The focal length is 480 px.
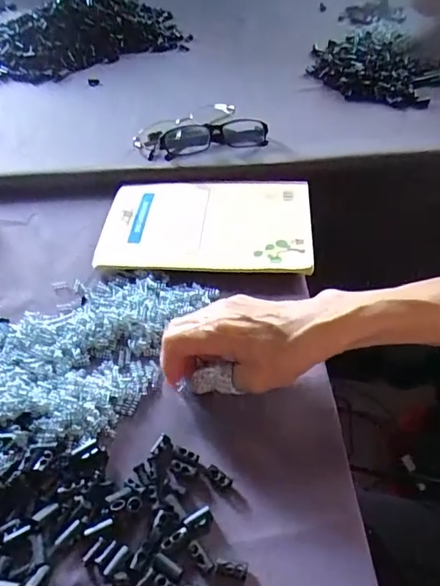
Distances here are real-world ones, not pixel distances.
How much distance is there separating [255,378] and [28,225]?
0.331 meters

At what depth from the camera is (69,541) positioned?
303 mm

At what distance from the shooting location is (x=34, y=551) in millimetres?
301

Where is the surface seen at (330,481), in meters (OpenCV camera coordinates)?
(0.074, 0.125, 0.325)

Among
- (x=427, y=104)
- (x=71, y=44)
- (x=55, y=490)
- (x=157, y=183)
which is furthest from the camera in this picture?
(x=71, y=44)

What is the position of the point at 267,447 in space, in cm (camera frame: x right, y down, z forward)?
(3.3, 10.8, 34.1)

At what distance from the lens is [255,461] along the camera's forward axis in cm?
33.5

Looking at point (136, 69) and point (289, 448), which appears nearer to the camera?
point (289, 448)

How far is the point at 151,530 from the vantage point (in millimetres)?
305

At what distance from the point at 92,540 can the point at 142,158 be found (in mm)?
410

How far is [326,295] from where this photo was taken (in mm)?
349

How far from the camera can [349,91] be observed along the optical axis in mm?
642

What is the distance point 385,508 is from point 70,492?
25.0 cm

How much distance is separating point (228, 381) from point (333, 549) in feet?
0.399

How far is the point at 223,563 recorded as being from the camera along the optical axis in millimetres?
292

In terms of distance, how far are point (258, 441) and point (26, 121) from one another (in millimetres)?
565

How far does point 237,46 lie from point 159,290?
2.389 ft

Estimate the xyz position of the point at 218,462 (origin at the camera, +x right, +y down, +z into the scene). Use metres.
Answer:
(-0.001, 0.115, 0.333)

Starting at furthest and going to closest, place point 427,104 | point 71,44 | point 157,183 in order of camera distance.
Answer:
point 71,44, point 427,104, point 157,183

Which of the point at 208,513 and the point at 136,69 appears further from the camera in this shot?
the point at 136,69

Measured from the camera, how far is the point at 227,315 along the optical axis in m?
0.333

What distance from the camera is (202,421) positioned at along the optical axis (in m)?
0.352

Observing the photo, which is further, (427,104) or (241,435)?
(427,104)
